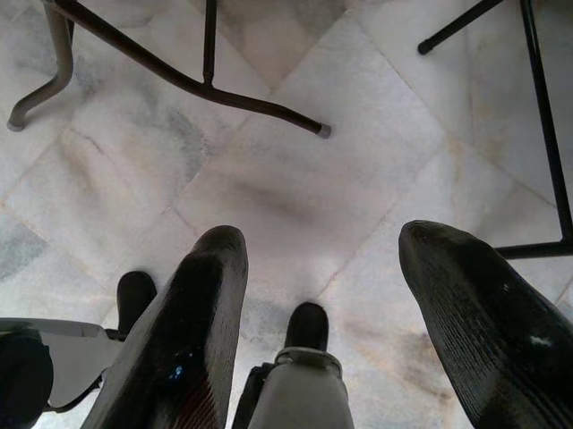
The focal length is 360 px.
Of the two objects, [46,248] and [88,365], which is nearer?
[88,365]

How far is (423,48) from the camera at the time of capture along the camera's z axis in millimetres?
703

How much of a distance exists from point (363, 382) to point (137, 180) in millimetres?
554

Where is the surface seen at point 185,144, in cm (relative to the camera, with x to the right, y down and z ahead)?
(-19.5, -13.7, 70.2)

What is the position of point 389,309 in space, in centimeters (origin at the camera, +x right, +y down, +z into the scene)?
(18.0, 16.7, 63.0)

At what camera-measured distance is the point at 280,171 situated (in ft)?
2.240

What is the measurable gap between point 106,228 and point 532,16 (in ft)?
2.604

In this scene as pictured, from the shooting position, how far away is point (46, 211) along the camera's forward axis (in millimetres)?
695

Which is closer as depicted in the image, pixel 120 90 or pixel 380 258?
pixel 380 258

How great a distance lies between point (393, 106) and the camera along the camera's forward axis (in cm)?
69.6

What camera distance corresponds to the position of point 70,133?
72.1 cm

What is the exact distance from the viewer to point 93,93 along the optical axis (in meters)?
0.733

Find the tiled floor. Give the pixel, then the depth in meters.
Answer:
(295,171), 0.681 meters

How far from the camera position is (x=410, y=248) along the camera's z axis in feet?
0.312

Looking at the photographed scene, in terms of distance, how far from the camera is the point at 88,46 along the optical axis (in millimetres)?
752

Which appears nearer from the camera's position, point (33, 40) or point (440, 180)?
point (440, 180)

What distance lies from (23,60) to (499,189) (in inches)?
38.96

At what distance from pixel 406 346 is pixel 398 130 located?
392 mm
